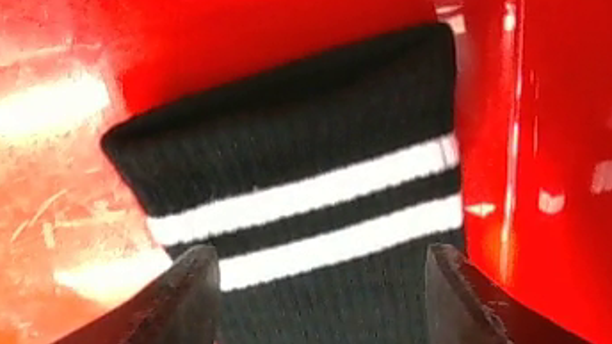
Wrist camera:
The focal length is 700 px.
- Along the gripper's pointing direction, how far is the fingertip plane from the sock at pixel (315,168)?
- ~1.8 centimetres.
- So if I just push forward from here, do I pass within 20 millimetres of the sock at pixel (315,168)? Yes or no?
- Yes.
